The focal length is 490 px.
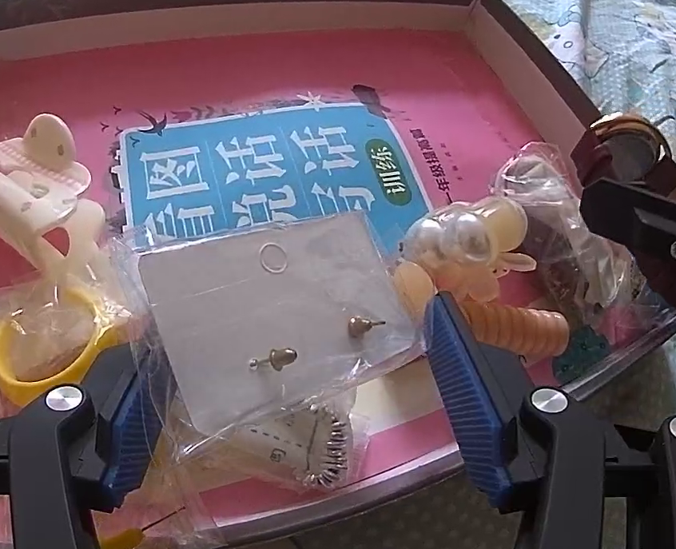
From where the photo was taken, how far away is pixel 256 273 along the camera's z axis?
124mm

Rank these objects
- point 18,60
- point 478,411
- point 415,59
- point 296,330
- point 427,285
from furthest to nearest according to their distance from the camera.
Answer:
point 415,59, point 18,60, point 427,285, point 296,330, point 478,411

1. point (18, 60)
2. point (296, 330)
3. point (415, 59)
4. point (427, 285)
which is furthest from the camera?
point (415, 59)

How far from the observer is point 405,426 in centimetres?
15.9

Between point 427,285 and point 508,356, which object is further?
point 427,285

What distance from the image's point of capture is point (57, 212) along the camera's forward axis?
12.3 centimetres

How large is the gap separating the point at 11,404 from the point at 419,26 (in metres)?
0.28

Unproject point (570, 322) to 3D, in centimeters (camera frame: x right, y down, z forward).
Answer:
(9.2, 2.2, 18.2)

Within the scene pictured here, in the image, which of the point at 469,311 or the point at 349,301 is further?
the point at 469,311

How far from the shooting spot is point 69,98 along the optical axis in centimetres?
18.9

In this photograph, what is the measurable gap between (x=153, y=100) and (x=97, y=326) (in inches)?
5.08

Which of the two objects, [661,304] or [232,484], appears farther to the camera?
[661,304]

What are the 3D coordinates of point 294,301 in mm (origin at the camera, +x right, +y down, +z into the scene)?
(-11, 7, 122)

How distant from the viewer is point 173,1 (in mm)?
203

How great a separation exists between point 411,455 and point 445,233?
75 mm

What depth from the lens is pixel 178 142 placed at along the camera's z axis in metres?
0.19

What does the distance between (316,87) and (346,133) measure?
1.32 inches

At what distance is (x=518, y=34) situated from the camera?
0.25 meters

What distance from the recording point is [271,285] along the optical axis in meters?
0.12

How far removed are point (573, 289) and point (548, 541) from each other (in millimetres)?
145

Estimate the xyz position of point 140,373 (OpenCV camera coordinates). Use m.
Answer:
(-0.039, 0.021, 0.092)

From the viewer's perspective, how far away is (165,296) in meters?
0.11

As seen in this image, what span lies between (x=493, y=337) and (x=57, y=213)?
146mm
